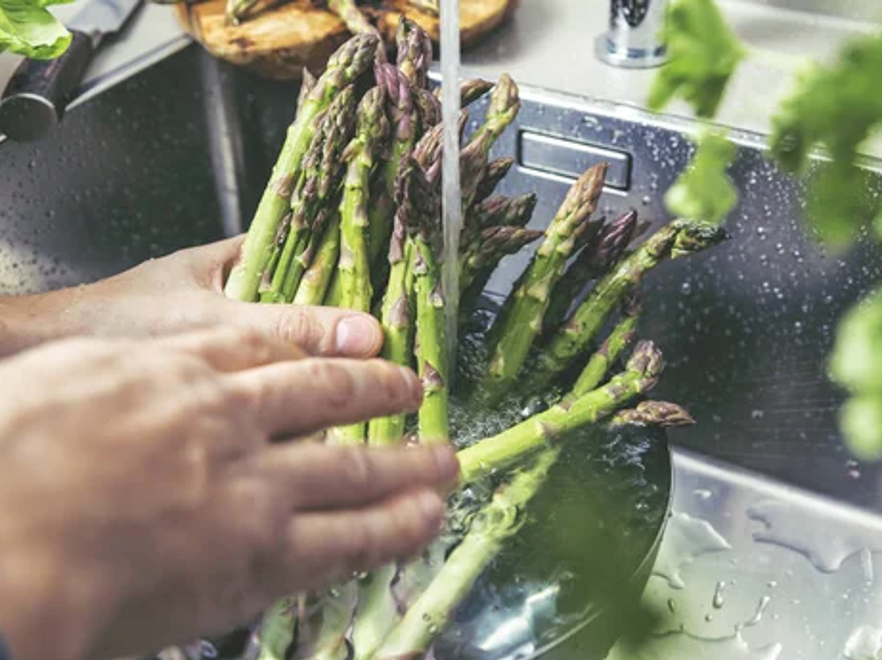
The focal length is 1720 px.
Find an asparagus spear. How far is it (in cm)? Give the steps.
Location: (358, 222)
Endpoints: (343, 440), (374, 88)
Apparent size = √((374 - 343)² + (440 - 88)²) = 353 px
True size ≈ 12.2 cm
Depth = focal length · true size / apparent size = 1720 · 12.2 / 353 = 59.4 cm
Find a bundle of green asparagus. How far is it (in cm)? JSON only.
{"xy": [391, 276], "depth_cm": 58.9}
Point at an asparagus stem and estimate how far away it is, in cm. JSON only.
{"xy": [477, 563], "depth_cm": 54.1}
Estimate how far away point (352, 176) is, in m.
0.601
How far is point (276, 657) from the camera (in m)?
0.523
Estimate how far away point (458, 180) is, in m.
0.606
